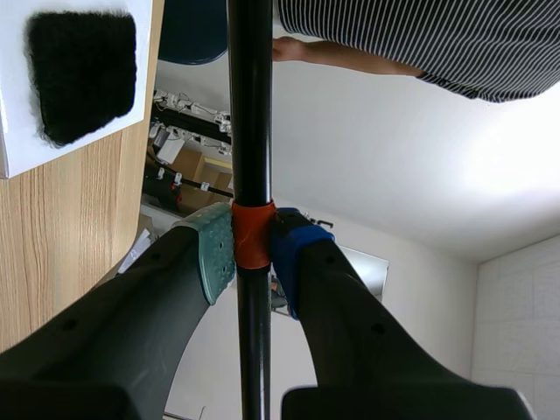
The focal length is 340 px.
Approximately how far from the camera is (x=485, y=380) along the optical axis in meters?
2.16

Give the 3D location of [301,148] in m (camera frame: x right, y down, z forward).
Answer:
(0.093, -0.347, 2.001)

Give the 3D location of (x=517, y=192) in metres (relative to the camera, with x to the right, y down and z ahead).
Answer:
(1.196, -0.077, 1.744)

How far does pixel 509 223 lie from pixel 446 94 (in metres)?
1.09

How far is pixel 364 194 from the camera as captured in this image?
7.339ft

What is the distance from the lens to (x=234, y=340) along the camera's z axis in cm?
236.5

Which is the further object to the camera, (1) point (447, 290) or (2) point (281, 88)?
(1) point (447, 290)

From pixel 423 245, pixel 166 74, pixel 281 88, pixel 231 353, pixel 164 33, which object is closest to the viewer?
pixel 164 33

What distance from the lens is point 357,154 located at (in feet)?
6.20

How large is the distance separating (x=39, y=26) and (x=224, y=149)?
178.4cm

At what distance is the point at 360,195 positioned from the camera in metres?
2.26

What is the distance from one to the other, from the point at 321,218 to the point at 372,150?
37.52 inches

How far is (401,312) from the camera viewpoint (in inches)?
96.59

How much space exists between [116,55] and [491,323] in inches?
105.17

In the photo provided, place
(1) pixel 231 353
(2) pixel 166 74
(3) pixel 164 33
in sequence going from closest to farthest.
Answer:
(3) pixel 164 33
(2) pixel 166 74
(1) pixel 231 353

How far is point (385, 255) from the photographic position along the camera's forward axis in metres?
2.59

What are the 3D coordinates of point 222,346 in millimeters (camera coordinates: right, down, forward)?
(-433, 954, 2354)

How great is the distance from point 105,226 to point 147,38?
29.5cm

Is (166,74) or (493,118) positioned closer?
(493,118)

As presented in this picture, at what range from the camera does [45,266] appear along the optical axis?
1.226 ft

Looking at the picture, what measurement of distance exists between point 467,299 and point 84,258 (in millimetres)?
2683

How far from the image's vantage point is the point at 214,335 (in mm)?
2372

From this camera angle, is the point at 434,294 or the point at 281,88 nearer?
the point at 281,88
